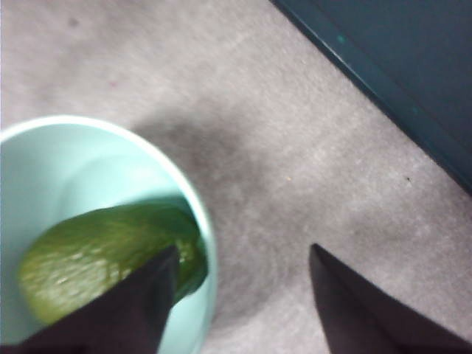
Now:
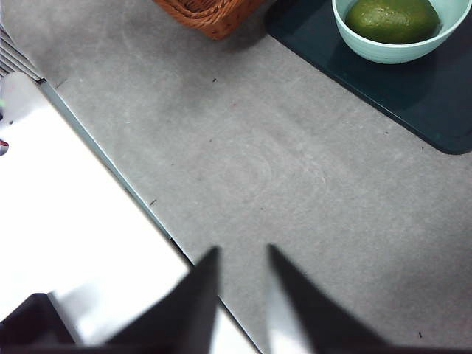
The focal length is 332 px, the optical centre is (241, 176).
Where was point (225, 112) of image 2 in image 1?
[94, 101]
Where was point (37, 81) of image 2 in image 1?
out of view
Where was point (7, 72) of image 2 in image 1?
out of view
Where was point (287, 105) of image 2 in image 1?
[217, 98]
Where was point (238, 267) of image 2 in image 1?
out of view
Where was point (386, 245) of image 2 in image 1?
out of view
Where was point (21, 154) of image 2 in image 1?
out of view
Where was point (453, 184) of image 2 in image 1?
out of view
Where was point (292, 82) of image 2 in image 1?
[229, 42]
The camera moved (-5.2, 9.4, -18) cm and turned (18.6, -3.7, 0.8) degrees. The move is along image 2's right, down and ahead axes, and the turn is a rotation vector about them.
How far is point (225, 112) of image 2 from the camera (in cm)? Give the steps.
Match in image 1: (94, 101)
Lens distortion: small
Corrected for the turn = (94, 101) rotated by (-18.6, 3.7, -0.8) degrees = (121, 212)
Parallax in x = 121 − 225 = -104 px
Pixels from centre = 121 − 241 = -120 px
Depth = (focal length × move right − pixels from centre × move ahead) ÷ parallax = (332 × (-5.2) − (-120) × (-18)) ÷ (-104) = (-1726.4 − 2160) ÷ (-104) = -3886.4 ÷ (-104) = 37.4 cm
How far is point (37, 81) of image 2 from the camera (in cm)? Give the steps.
Match in image 1: out of view, so can't triangulate
Depth ≈ 45.6 cm
